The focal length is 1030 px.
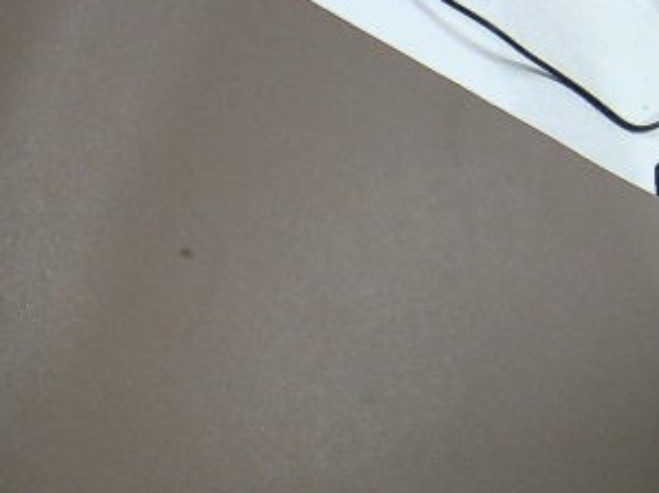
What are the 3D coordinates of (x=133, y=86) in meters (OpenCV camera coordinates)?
(-0.061, -0.050, 0.316)

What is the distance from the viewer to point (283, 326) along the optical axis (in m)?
0.307

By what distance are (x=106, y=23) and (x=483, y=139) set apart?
144 millimetres

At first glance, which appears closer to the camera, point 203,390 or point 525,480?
point 203,390

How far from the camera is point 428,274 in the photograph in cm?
34.5

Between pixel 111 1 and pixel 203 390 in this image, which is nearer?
pixel 203 390

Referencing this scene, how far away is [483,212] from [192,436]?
0.144 m

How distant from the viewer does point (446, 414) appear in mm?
325

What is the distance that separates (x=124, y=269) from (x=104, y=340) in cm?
2.3

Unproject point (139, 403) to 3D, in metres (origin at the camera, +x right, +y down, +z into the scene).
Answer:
(-0.051, 0.043, 0.273)

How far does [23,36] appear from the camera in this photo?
30.2 centimetres

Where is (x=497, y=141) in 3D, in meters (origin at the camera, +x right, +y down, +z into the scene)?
(0.060, -0.038, 0.388)

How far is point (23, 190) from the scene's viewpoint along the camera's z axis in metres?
0.282

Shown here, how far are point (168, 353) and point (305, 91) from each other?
112 millimetres

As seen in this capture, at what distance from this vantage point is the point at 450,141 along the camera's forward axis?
0.377m

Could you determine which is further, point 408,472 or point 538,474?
point 538,474

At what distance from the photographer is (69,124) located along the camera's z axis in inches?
11.74

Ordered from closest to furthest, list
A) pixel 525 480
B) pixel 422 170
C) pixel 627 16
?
1. pixel 525 480
2. pixel 422 170
3. pixel 627 16

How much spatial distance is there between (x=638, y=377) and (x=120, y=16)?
0.710 feet

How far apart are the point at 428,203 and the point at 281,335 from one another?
0.082 metres

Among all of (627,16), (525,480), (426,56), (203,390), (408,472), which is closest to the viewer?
(203,390)

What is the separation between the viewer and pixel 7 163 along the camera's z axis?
0.925 ft

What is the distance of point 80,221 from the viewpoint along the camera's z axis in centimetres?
28.7
